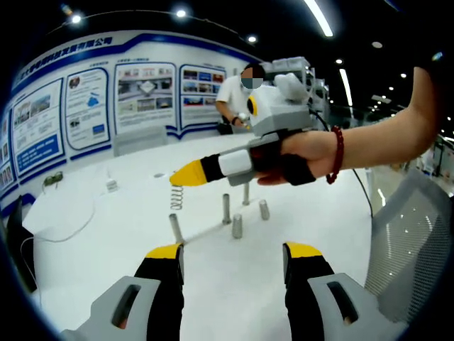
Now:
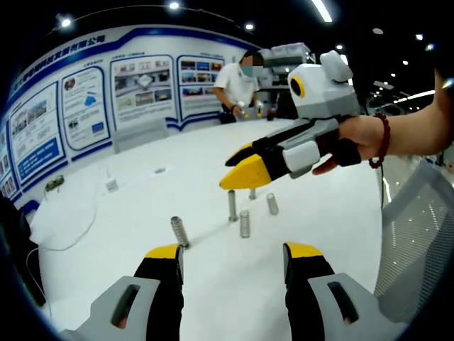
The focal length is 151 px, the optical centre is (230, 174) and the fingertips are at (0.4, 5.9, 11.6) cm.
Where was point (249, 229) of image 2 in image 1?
[242, 232]
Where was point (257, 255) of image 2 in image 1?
[248, 255]
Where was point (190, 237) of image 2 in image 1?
[184, 236]
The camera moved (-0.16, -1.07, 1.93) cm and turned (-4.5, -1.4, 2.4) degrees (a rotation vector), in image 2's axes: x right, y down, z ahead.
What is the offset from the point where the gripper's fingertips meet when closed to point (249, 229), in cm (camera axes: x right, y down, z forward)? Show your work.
In image 1: (242, 232)
Lens distortion: small
Without the rotation = (242, 232) rotated by (4.5, 1.4, -2.4) degrees = (247, 218)
Disparity in y = 218 − 229 = -11 px
Pixels from centre = 218 − 174 = 44 px
Depth = (focal length × move down − pixels from centre × move ahead) / disparity = (151 × (-1.07) − 44 × 1.93) / (-11) = (-161.57 − 84.92) / (-11) = -246.49 / (-11) = 22.4 cm
Right of the camera ≈ 3.0 cm
Down from the camera ≈ 8.8 cm
Offset = (right, down, depth) − fingertips = (3.0, 8.8, 22.4) − (0.4, 5.9, 11.6) = (2.6, 2.9, 10.8) cm
Would closing now pinch that exact spot? no
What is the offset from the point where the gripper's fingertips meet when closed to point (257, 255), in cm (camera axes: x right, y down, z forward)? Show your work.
In image 1: (248, 255)
Lens distortion: large, but it has little effect on this depth
Without the rotation = (248, 255) rotated by (4.5, 1.4, -2.4) degrees = (254, 240)
Disparity in y = 240 − 255 = -15 px
Pixels from centre = 240 − 174 = 66 px
Depth = (focal length × move down − pixels from centre × move ahead) / disparity = (151 × (-1.07) − 66 × 1.93) / (-15) = (-161.57 − 127.38) / (-15) = -288.95 / (-15) = 19.3 cm
Right of the camera ≈ 3.9 cm
Down from the camera ≈ 11.7 cm
Offset = (right, down, depth) − fingertips = (3.9, 11.7, 19.3) − (0.4, 5.9, 11.6) = (3.5, 5.8, 7.7) cm
Would closing now pinch that exact spot? no
